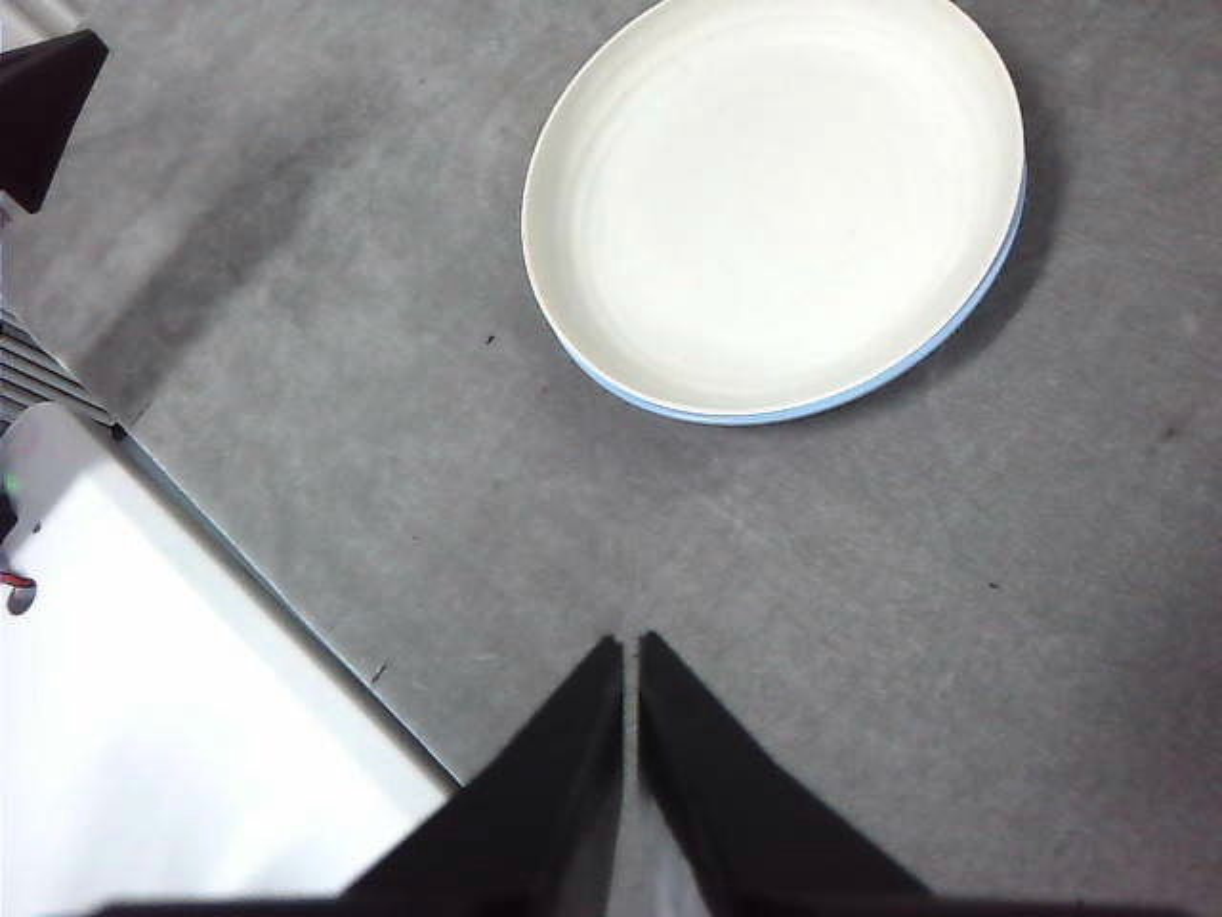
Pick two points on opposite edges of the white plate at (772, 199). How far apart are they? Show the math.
Real size ≈ 20.4 cm
Edge pixels: (522, 213), (1022, 213)
Size in pixels = 1022 - 522 = 500 px
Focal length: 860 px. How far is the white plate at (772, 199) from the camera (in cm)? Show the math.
Depth = focal length × real size / size in pixels = 860 × 20.4 / 500 = 35.1 cm
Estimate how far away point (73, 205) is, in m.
0.557
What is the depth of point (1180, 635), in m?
0.272
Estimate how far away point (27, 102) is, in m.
0.365
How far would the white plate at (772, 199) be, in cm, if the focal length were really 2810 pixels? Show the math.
Depth = focal length × real size / size in pixels = 2810 × 20.4 / 500 = 114.6 cm
